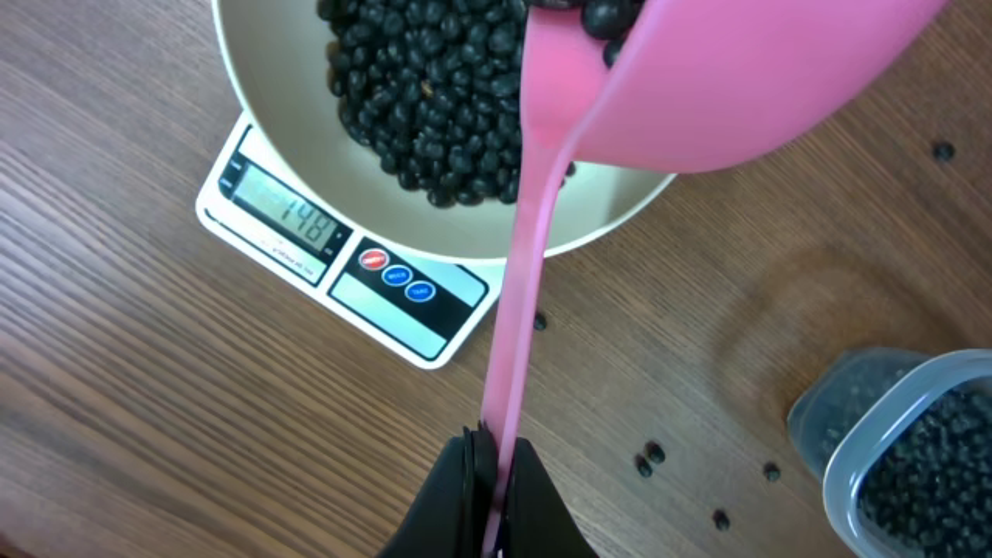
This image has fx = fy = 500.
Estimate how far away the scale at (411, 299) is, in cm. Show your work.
Actual size ≈ 15.3 cm
Opposite edges: (210, 169), (474, 325)
Apparent size = √((474 − 210)² + (325 − 169)²) = 307 px
Distance from the camera = focal length × actual size ÷ apparent size = 500 × 15.3 ÷ 307 = 24.9 cm
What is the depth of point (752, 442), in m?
0.311
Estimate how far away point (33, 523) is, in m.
0.307
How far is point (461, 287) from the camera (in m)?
0.259
